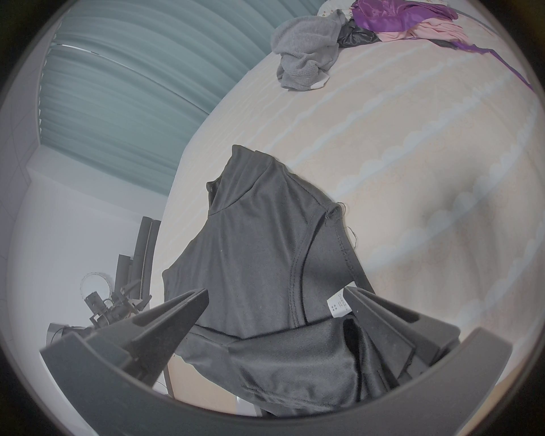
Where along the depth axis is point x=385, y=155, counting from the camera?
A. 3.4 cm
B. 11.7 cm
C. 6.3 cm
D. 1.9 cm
B. 11.7 cm
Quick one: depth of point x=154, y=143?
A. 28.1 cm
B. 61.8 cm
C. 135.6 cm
C. 135.6 cm
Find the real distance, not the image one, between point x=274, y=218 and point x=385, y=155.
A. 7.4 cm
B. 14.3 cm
B. 14.3 cm
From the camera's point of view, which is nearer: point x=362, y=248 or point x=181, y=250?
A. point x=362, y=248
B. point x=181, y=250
A. point x=362, y=248
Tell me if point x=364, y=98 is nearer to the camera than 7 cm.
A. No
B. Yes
A. No
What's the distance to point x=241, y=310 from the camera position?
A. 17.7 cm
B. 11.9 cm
A. 17.7 cm
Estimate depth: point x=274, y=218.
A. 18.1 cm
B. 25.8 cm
A. 18.1 cm
